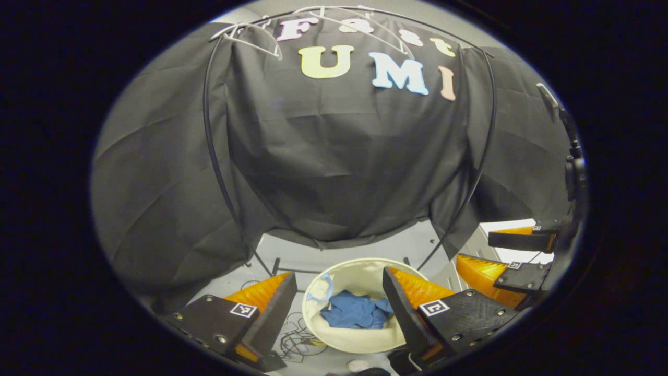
The image puts point (317, 138) at a depth of 79 centimetres.
Out of point (314, 210) and point (401, 181), closest to the camera is point (401, 181).
Point (362, 206) appears at a camera distance of 95 centimetres.
In camera coordinates, point (337, 204) has a depth of 96 centimetres.
In this photo, of point (250, 147) and point (272, 246), the one closer to the camera is point (250, 147).
Measured in 3D, the distance from point (337, 204) to point (401, 181) is 39 centimetres.
The distance from point (272, 246) to point (314, 210) is 41 centimetres.
